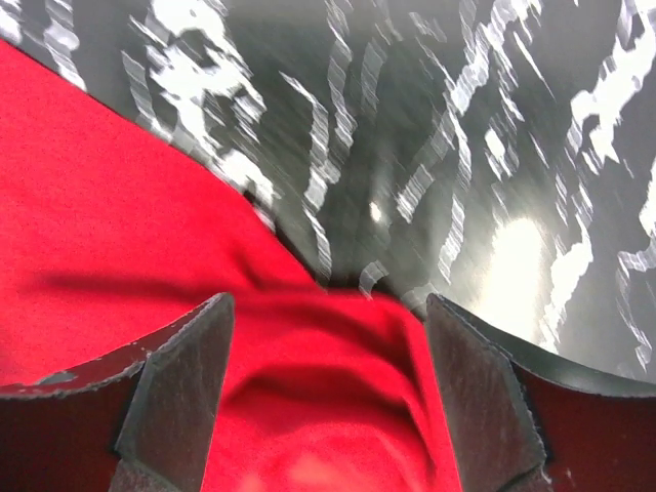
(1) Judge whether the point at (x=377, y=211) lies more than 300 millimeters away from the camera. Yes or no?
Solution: no
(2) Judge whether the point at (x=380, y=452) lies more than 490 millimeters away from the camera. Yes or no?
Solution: no
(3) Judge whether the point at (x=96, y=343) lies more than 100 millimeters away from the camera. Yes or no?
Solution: yes
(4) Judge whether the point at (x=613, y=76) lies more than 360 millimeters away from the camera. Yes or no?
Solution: no
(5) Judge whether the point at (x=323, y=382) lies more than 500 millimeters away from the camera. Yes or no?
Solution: no
